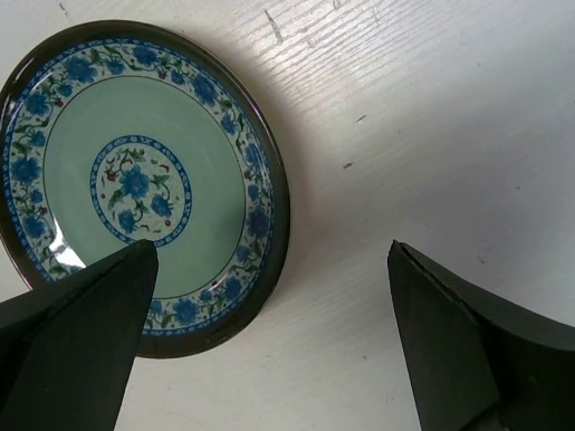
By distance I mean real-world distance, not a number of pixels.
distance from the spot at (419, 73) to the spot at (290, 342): 5.7 in
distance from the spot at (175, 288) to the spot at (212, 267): 0.9 in
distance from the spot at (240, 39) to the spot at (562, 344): 6.7 in
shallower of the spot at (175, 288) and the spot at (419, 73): The spot at (419, 73)
